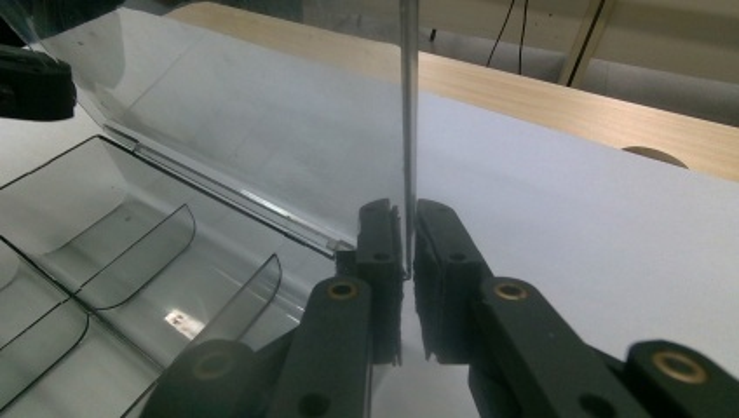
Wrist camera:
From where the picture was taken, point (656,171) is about 23 cm away.
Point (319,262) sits 19 cm from the camera.
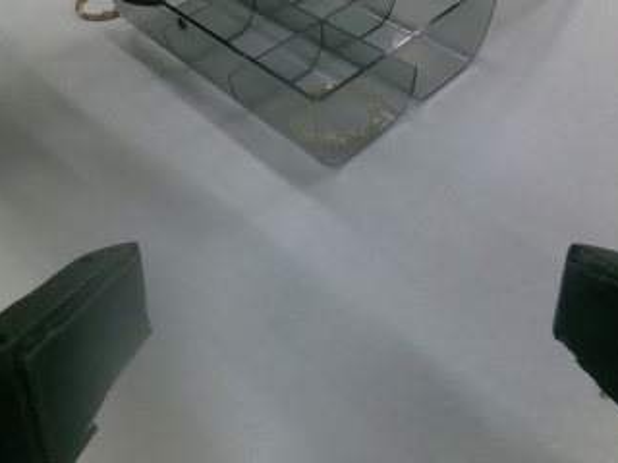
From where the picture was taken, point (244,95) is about 20 cm away.
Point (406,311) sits 15 cm from the camera.
